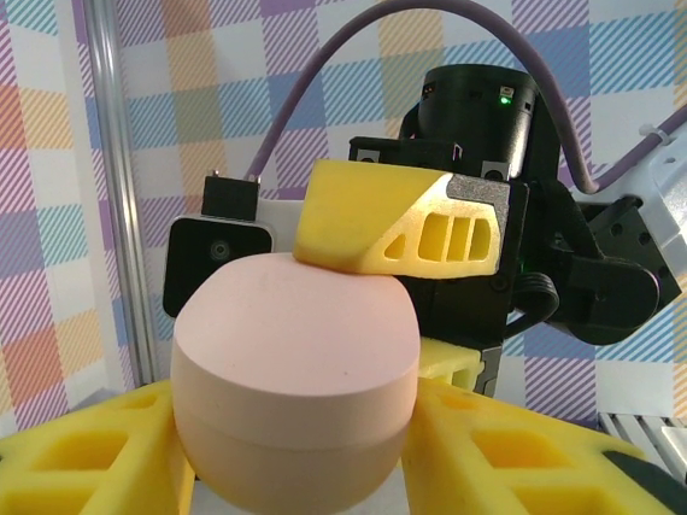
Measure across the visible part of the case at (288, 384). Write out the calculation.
Actual span: about 3.6 cm
Endpoints: (172, 384), (416, 384)
Span in pixels = 416 - 172 = 244 px
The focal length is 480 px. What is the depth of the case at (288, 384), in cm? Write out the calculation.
Depth = focal length * actual span / span in pixels = 480 * 3.6 / 244 = 7.1 cm
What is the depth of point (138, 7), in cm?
79.6
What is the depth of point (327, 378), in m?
0.064
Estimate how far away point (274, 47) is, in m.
0.728
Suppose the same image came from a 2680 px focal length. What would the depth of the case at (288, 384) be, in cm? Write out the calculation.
Depth = focal length * actual span / span in pixels = 2680 * 3.6 / 244 = 39.5 cm
